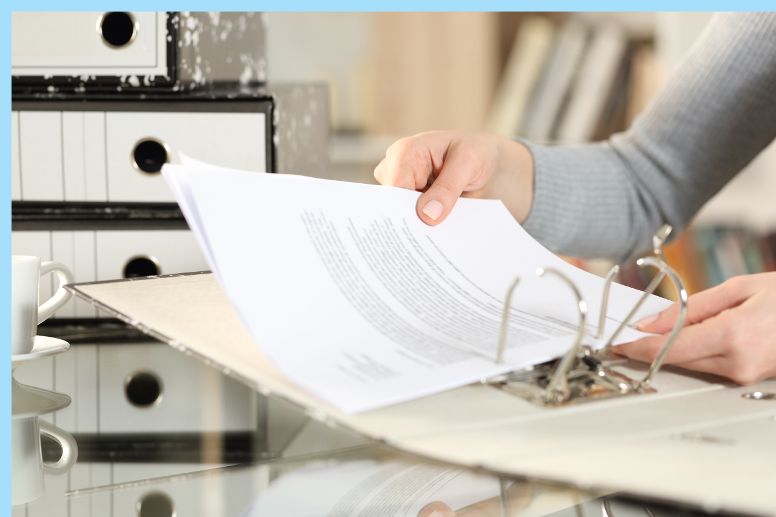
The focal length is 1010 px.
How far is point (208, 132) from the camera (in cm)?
84.8
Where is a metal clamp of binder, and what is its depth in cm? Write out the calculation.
Position in the image: (581, 356)
Edge pixels: (522, 397), (678, 277)
Size in the image = sqrt((678 - 522)**2 + (397 - 277)**2) = 197 px
Real size ~ 10.5 cm
Depth = focal length * real size / size in the image = 1010 * 10.5 / 197 = 53.8 cm
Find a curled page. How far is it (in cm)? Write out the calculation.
Position in the image: (382, 283)
Edge pixels: (196, 233), (642, 334)
Size in the image = sqrt((642 - 196)**2 + (334 - 233)**2) = 457 px
Real size ~ 25.7 cm
Depth = focal length * real size / size in the image = 1010 * 25.7 / 457 = 56.8 cm
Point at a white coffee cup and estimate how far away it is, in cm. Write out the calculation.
Position in the image: (30, 298)
Edge pixels: (17, 354), (39, 257)
Size in the image = sqrt((39 - 17)**2 + (354 - 257)**2) = 99 px
Real size ~ 6.4 cm
Depth = focal length * real size / size in the image = 1010 * 6.4 / 99 = 65.3 cm
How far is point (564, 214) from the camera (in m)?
0.977
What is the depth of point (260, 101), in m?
0.847
